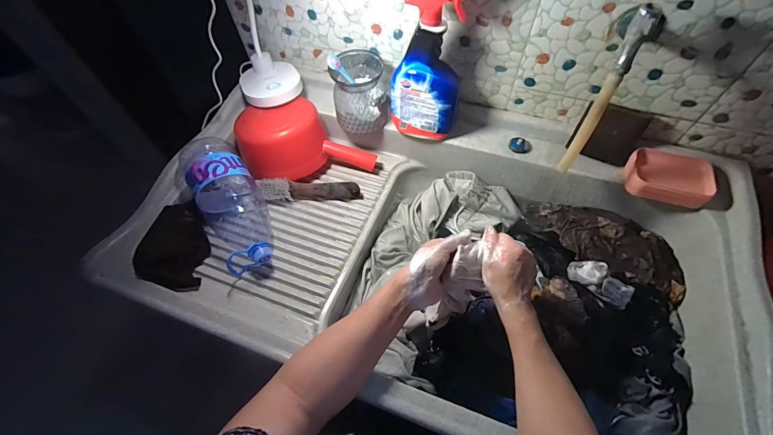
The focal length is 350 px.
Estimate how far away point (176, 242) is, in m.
0.59
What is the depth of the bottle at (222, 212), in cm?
61.7
